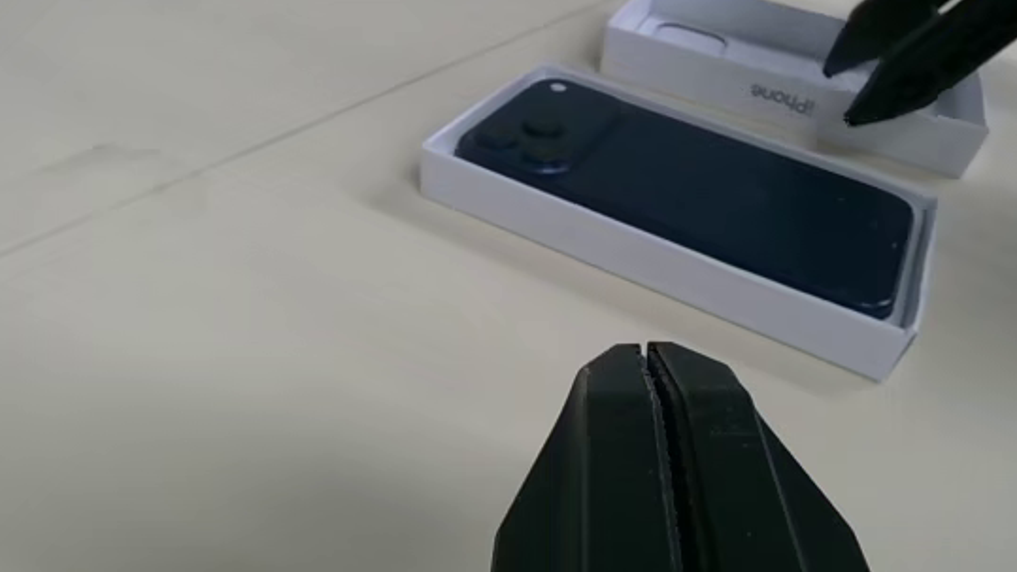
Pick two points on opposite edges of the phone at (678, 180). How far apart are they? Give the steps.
Physical size ≈ 15.5 cm
Endpoints: (491, 113), (905, 263)
Apparent size = √((905 - 491)² + (263 - 113)²) = 440 px
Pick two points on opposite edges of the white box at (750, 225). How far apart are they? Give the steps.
Physical size ≈ 17.3 cm
Endpoints: (467, 112), (924, 295)
Apparent size = √((924 - 467)² + (295 - 112)²) = 492 px
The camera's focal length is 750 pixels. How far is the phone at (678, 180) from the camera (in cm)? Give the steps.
Distance from the camera = focal length · physical size / apparent size = 750 · 15.5 / 440 = 26.4 cm
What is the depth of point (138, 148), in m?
0.28
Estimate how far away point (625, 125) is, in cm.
28.7
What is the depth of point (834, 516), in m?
0.07
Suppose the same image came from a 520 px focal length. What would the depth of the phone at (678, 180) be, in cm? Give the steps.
Distance from the camera = focal length · physical size / apparent size = 520 · 15.5 / 440 = 18.3 cm
